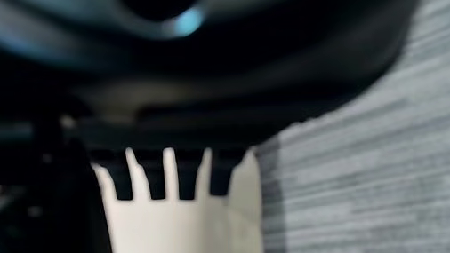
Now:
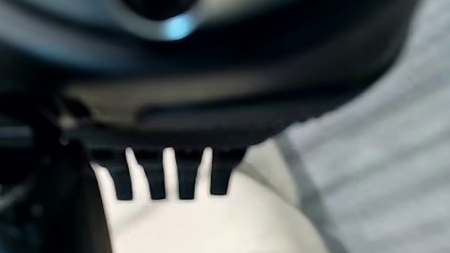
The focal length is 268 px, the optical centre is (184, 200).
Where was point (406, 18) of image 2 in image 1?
on the gripper
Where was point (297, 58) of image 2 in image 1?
on the gripper
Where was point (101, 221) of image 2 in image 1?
on the gripper
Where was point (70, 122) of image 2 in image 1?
on the gripper
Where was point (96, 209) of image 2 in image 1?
on the gripper
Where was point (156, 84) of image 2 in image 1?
on the gripper
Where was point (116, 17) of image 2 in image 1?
on the gripper
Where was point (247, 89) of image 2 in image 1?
on the gripper
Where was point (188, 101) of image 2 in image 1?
on the gripper
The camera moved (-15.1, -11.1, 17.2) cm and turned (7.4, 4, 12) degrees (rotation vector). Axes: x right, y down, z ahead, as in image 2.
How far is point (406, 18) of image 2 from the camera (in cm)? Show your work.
Match in image 1: it moves with the camera, so can't triangulate
Estimated depth ~ 4.9 cm
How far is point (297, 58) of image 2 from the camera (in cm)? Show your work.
Match in image 1: it moves with the camera, so can't triangulate
Estimated depth ~ 4.6 cm
